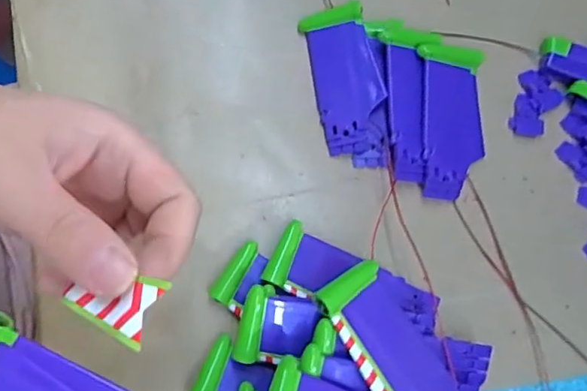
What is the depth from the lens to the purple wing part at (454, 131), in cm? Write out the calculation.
Edge pixels: (449, 45), (451, 200)
Real span across the line of sight ≈ 8.7 cm
Apparent span = √((451 - 449)² + (200 - 45)²) = 155 px
Focal length ≈ 520 px
Depth = focal length · real span / apparent span = 520 · 8.7 / 155 = 29.2 cm
